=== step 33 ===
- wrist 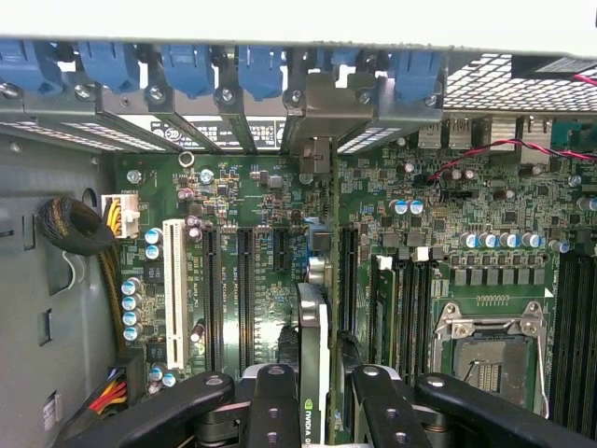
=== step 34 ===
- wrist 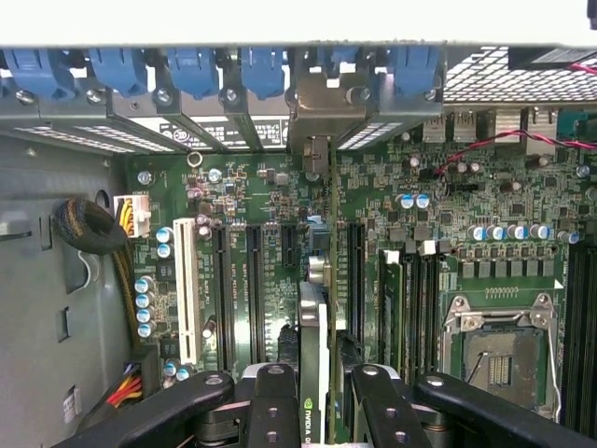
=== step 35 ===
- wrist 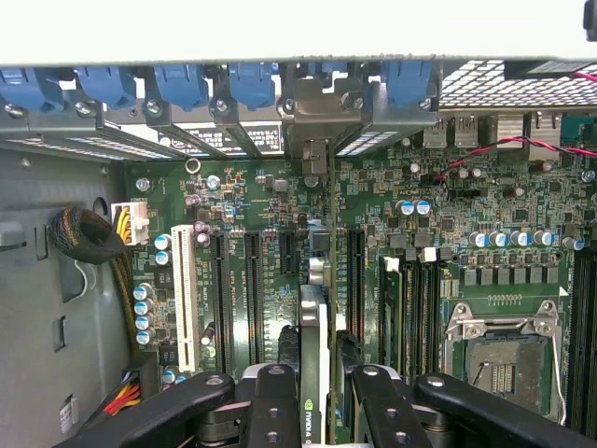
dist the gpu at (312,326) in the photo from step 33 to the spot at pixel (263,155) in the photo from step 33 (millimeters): 113
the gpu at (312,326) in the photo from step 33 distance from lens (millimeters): 141
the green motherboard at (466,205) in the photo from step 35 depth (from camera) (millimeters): 223
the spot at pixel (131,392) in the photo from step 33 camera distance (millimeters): 204
